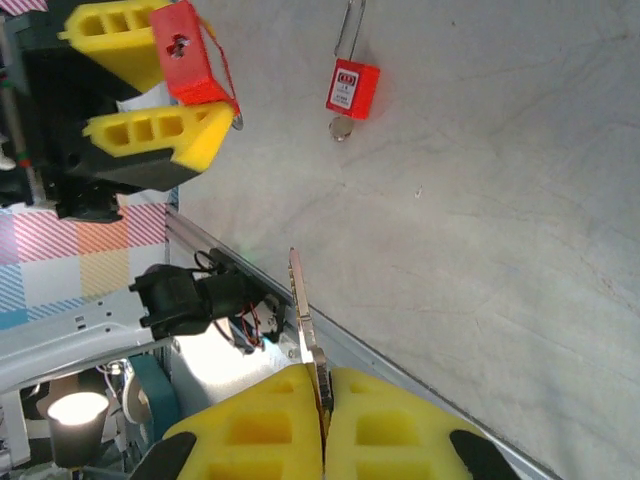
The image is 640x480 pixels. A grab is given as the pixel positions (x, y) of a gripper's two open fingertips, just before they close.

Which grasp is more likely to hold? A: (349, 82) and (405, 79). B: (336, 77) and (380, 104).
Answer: B

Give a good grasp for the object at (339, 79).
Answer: [[327, 81], [391, 101]]

